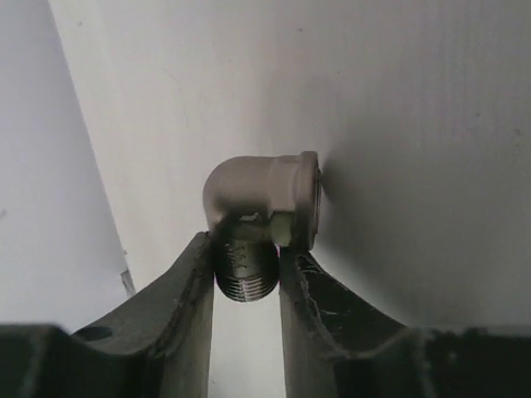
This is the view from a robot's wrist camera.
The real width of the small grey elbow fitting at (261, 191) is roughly 0.03 meters.
